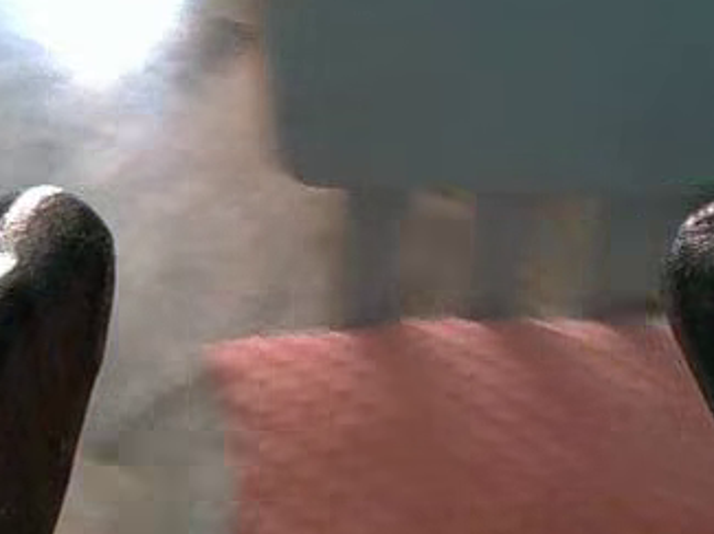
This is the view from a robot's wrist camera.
### What's the as-the-crow-flies distance from the spot at (541, 458) to the spot at (640, 346)?
1) 96 millimeters
2) 139 millimeters
2

### So how far is the spot at (51, 229) from the spot at (361, 71)?
1) 956 millimeters
2) 492 millimeters
2

### What depth does the camera see the spot at (640, 346) at?
1) 337 millimeters
2) 665 millimeters
2

